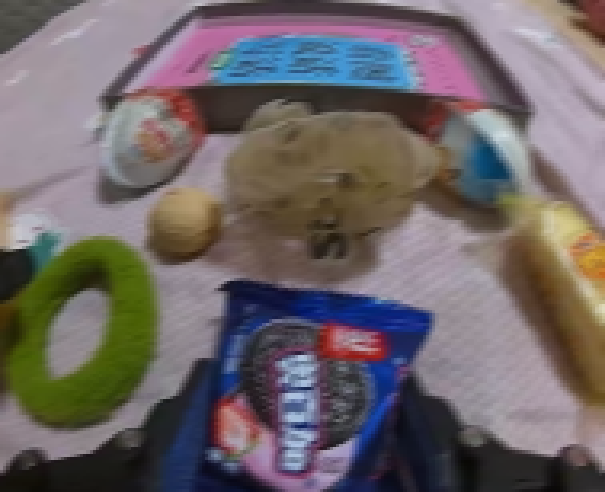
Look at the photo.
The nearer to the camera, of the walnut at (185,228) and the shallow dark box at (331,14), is the walnut.
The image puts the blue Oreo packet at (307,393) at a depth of 10 cm.
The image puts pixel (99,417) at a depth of 11 cm.
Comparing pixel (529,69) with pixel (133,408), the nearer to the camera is pixel (133,408).
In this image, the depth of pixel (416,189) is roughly 12 cm.
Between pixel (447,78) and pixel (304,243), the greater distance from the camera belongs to pixel (447,78).
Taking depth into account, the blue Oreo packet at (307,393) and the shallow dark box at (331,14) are 41 cm apart.
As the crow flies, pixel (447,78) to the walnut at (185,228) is 26 cm.
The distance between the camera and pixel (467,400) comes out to 11 cm.
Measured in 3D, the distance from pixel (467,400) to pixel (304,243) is 9 cm.
